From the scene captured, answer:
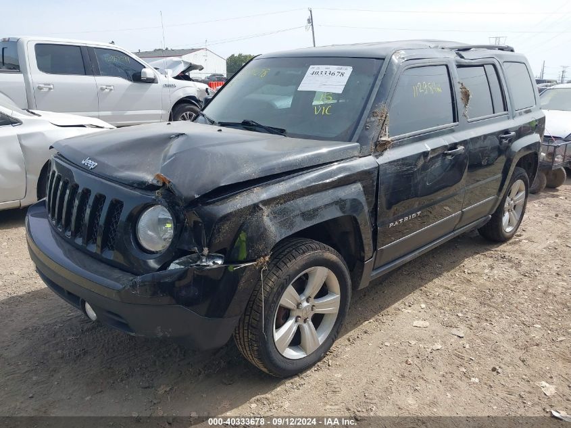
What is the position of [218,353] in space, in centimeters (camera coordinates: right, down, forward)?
(-44, 91, 319)

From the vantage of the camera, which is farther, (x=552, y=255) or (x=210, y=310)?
(x=552, y=255)

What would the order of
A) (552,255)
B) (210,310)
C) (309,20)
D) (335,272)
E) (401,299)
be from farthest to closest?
1. (309,20)
2. (552,255)
3. (401,299)
4. (335,272)
5. (210,310)

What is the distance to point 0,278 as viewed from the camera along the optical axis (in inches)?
162

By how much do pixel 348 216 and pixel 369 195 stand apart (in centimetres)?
23

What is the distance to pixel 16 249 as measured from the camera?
473 centimetres

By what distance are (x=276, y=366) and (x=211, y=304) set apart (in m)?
0.65

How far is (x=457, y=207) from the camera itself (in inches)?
159

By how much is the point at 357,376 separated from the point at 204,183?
155cm

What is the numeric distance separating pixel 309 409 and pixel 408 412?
1.82ft

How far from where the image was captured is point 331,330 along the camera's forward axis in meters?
3.12

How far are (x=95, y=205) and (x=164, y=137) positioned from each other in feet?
1.90

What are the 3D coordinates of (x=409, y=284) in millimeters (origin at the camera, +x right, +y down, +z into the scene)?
(1089, 621, 4285)

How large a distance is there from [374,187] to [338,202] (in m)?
0.37

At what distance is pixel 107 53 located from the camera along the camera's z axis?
845 cm

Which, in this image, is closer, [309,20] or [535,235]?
[535,235]

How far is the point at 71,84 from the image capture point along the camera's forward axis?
7918mm

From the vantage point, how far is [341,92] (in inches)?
134

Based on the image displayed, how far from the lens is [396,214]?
3.35 meters

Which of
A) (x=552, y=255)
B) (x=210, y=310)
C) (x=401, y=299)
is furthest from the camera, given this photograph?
(x=552, y=255)

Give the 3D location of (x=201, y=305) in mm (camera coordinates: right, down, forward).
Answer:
(-406, 442, 2373)

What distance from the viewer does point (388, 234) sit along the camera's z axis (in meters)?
3.34
